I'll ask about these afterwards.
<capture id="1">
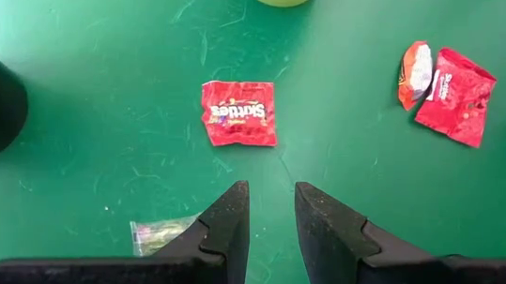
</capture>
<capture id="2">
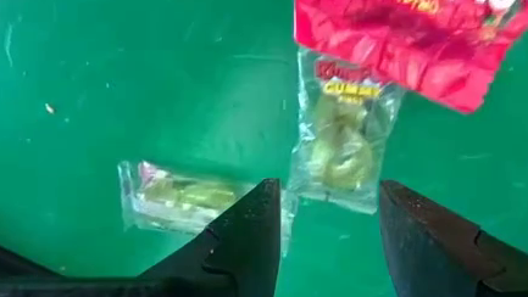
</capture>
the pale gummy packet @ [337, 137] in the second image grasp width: 3 cm
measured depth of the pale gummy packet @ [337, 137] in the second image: 15 cm
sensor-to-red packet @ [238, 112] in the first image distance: 32 cm
